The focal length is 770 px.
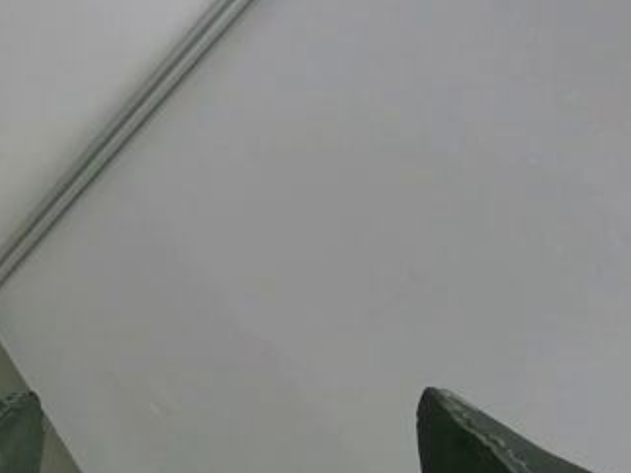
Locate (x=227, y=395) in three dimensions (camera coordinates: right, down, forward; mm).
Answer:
(-113, 204, 961)

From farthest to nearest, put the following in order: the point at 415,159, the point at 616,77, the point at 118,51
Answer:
the point at 118,51 → the point at 415,159 → the point at 616,77

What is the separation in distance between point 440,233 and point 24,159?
1.815ft

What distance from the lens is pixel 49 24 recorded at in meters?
0.881

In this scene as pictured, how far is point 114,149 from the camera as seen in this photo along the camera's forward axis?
1074mm

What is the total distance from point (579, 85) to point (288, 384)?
466 millimetres

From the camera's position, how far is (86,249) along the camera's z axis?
1080mm

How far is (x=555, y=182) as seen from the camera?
0.857 metres

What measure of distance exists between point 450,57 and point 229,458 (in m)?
0.551

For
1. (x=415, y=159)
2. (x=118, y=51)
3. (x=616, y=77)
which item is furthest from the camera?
(x=118, y=51)

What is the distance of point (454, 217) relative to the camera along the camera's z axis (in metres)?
0.892

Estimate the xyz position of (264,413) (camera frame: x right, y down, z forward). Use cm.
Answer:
(-6.4, 22.1, 93.7)

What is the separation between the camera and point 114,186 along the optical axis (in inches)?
42.46

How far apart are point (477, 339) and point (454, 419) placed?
2.467ft

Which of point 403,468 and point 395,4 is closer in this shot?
point 403,468

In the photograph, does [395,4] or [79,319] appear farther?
[79,319]

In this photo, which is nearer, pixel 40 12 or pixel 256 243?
pixel 40 12

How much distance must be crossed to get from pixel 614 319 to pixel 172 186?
57.0cm

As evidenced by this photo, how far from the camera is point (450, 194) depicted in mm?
897

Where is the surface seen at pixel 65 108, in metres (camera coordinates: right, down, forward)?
(-0.330, -0.168, 0.992)

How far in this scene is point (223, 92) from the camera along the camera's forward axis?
40.75 inches

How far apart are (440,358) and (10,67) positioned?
23.68 inches

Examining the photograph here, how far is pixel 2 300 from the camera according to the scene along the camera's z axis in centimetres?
111.4
